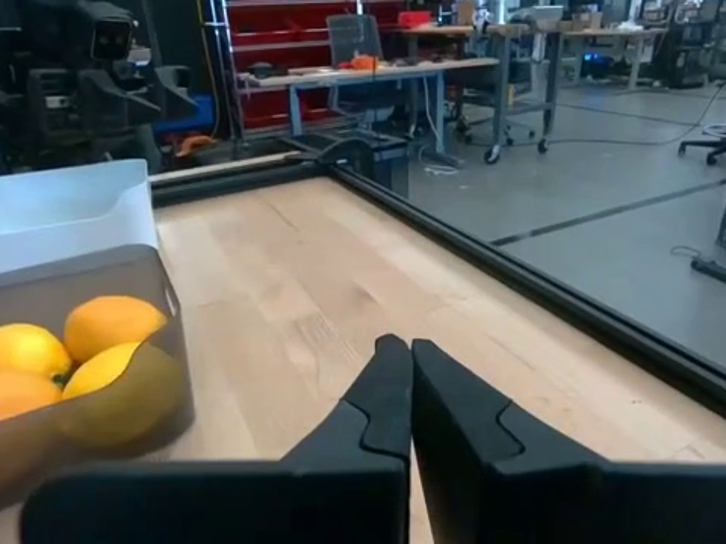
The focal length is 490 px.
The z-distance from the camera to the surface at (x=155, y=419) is 11.1 inches.
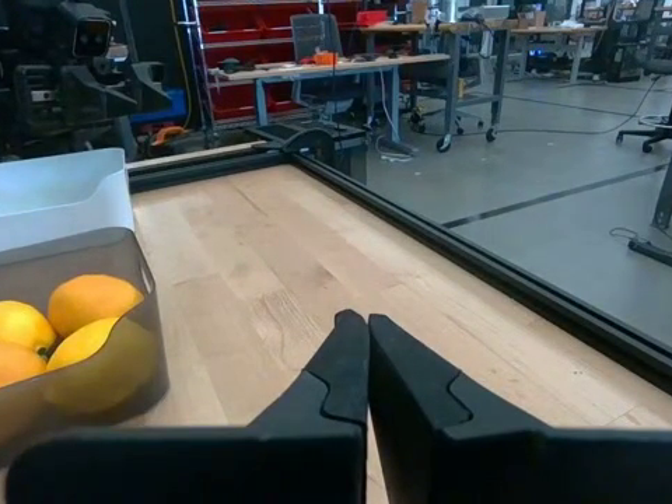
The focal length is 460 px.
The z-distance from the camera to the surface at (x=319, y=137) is 30.6 inches.
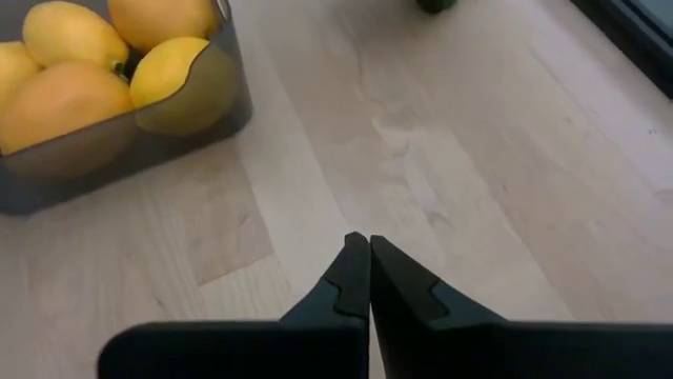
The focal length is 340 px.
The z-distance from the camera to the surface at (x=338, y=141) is 9.2 inches.
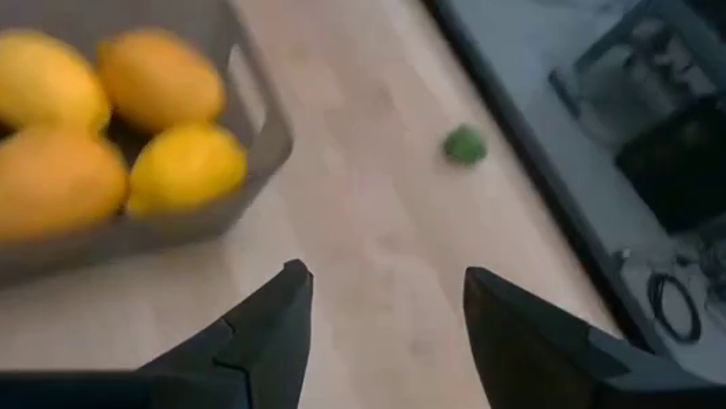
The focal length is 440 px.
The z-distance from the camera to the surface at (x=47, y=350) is 8.0 inches.
